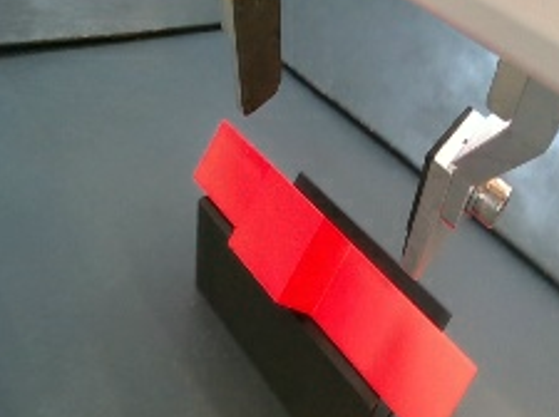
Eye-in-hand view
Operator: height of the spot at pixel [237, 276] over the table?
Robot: It's 0.035 meters up.
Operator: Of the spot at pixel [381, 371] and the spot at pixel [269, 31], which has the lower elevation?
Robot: The spot at pixel [381, 371] is lower.
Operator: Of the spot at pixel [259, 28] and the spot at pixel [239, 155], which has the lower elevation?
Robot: The spot at pixel [239, 155] is lower.
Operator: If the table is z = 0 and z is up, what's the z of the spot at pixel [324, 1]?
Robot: It's 0.059 meters up.
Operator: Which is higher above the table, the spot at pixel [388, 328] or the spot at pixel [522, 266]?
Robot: It's the spot at pixel [388, 328].
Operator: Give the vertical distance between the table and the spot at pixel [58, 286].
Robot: Its height is 0.000 meters.
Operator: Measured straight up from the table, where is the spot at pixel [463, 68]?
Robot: Its height is 0.070 meters.
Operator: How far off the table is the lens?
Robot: It's 0.175 meters up.
